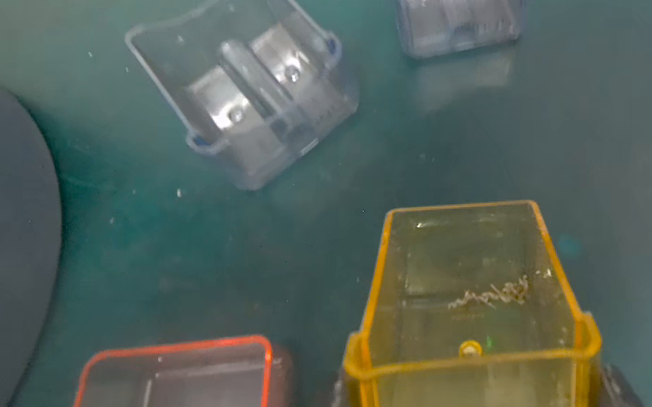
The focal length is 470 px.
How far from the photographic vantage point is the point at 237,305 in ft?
0.624

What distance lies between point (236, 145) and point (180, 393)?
0.077 meters

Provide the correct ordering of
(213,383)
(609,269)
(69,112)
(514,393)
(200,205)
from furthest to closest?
1. (69,112)
2. (200,205)
3. (213,383)
4. (609,269)
5. (514,393)

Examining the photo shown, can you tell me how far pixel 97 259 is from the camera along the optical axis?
0.206 metres

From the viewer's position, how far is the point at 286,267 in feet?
0.623

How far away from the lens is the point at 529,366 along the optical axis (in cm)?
8.3

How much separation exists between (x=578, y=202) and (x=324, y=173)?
101mm

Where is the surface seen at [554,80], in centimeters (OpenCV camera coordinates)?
(9.8, -4.9, 18.5)

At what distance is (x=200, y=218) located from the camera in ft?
0.665

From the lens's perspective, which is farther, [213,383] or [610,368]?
[213,383]

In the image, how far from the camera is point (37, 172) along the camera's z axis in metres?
0.207

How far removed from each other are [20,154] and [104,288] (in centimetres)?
5.1

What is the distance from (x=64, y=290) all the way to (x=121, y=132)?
0.186 ft

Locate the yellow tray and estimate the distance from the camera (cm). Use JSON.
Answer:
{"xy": [471, 374], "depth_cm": 8.6}

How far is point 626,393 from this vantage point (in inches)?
3.12

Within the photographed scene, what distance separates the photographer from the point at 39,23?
245 millimetres

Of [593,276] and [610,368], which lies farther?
[593,276]

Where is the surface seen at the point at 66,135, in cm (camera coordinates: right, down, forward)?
(-9.7, -2.8, 22.4)
